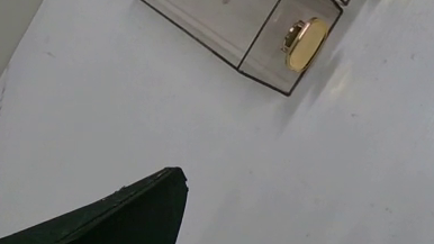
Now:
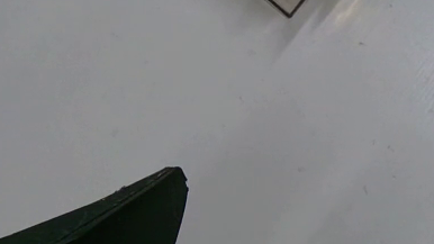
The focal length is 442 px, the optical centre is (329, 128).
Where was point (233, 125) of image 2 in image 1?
[246, 197]
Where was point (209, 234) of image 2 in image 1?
out of view
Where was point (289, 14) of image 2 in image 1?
[287, 93]
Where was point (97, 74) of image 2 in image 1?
[124, 158]
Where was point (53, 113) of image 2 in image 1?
[87, 196]
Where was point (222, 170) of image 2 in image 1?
[239, 240]
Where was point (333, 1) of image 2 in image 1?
[325, 78]
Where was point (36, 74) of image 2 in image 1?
[71, 162]
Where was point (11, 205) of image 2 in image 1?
out of view
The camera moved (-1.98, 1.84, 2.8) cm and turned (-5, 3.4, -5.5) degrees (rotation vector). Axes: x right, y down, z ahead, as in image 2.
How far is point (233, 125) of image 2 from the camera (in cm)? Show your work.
Match in image 1: (246, 197)
Lens distortion: small
Without the rotation = (246, 197) rotated by (5, -3.4, 5.5) degrees = (215, 149)
Shift in y = 149 - 125 = 24 px
Pixels from centre = 149 - 128 = 21 px
Depth = (focal length · move down - pixels from centre · move ahead) / shift = (442 · 1.84 - 21 · 2.8) / 24 = (813.28 - 58.8) / 24 = 754.48 / 24 = 31.4 cm
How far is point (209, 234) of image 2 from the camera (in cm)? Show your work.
Match in image 1: out of view, so can't triangulate
Depth ≈ 30.1 cm
